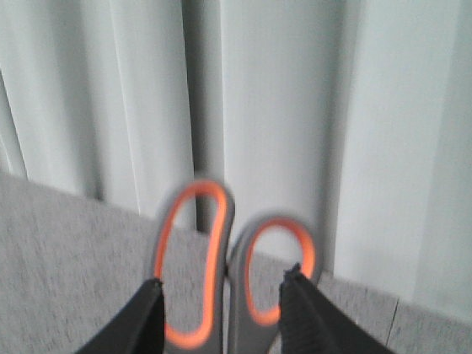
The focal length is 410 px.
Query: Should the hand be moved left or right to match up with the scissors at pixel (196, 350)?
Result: Left
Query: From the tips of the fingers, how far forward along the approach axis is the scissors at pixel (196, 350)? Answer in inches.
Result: 1.4in
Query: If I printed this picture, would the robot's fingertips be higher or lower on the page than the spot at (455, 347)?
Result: Higher
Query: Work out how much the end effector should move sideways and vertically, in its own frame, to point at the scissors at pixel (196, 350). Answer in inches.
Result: Left by 0.4in, down by 1.8in
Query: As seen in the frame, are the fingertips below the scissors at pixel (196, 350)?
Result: No
